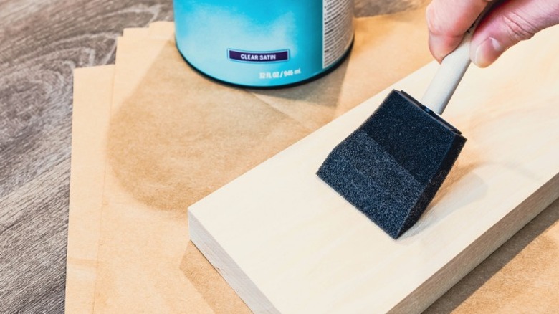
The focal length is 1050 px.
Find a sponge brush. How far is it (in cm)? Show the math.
Location: (394, 162)
Endpoints: (354, 205), (437, 116)
Size in pixels = √((437 - 354)² + (205 - 116)²) = 122 px
True size ≈ 6.2 cm
Depth = focal length × true size / size in pixels = 1050 × 6.2 / 122 = 53.4 cm
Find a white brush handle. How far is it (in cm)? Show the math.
Location: (448, 77)
Endpoints: (431, 109), (472, 29)
Size in pixels = √((472 - 431)² + (109 - 29)²) = 90 px
True size ≈ 4.6 cm
Depth = focal length × true size / size in pixels = 1050 × 4.6 / 90 = 53.7 cm
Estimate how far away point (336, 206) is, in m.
0.544
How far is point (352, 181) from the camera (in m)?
0.543
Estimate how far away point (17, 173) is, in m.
0.601
